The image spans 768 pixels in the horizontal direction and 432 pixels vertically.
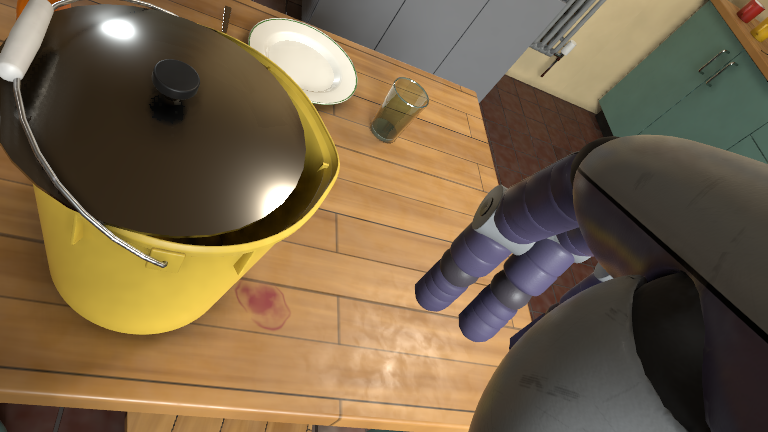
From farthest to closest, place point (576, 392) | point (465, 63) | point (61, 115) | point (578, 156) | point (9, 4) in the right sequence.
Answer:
point (465, 63)
point (9, 4)
point (61, 115)
point (578, 156)
point (576, 392)

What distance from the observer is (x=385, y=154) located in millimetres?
1025

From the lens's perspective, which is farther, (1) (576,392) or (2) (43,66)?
(2) (43,66)

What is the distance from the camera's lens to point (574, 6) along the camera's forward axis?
2659 mm

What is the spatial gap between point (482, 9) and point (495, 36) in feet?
0.523

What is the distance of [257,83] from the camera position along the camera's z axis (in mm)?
553

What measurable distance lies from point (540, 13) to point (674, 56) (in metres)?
1.025

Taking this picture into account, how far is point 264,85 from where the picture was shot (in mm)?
559

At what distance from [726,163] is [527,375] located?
1.88 inches

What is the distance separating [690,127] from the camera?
2712 millimetres

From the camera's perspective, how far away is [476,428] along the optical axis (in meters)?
0.092

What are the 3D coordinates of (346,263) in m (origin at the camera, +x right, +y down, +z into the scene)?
(-0.058, 0.073, 0.838)

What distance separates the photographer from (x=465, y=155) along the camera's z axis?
3.776 ft

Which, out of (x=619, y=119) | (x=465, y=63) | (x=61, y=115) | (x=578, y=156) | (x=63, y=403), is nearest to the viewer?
(x=578, y=156)

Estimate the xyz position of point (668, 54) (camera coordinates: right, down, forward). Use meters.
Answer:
(1.531, -0.869, 2.931)

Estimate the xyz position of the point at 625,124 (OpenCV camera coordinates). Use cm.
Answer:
(136.6, -51.7, 308.1)

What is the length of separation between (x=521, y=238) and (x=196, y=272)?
0.386m

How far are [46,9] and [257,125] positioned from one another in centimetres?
18.8

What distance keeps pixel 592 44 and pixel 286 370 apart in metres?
2.871

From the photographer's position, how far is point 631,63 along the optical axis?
313.1 centimetres

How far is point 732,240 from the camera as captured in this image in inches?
2.82

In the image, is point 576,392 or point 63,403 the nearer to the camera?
point 576,392

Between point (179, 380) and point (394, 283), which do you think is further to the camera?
point (394, 283)
